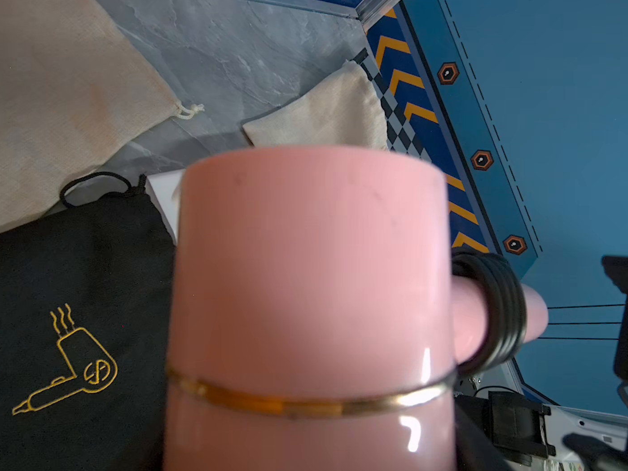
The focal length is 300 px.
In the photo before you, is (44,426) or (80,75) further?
(80,75)

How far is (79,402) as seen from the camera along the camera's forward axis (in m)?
0.24

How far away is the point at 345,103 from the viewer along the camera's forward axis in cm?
47.7

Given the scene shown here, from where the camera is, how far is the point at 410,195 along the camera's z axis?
0.06 meters

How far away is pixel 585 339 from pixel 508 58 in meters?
0.59

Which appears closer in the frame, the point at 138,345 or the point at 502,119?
the point at 138,345

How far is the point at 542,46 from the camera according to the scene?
0.55 metres

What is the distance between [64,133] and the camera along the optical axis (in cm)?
26.3

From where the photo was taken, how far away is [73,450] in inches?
9.11

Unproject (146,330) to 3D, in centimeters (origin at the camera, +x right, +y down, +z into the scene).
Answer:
(-14.9, 7.8, 26.9)

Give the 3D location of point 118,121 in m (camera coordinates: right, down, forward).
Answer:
(-0.192, -0.106, 0.288)

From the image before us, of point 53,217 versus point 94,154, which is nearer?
point 53,217

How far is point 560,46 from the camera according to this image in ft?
1.76

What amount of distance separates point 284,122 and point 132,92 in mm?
198

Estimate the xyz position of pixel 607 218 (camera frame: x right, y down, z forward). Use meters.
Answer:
(0.563, -0.032, 0.587)

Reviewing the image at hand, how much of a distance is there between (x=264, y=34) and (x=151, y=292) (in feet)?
1.31

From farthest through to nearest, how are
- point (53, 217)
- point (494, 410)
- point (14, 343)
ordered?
point (53, 217) > point (14, 343) > point (494, 410)

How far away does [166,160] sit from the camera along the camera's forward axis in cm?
32.2

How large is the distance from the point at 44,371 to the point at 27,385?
0.46 inches

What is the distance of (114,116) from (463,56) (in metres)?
0.67

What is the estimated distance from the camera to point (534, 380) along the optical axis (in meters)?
0.79

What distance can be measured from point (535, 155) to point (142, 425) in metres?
0.76

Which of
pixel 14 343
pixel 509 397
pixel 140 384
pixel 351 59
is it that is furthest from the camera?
pixel 351 59
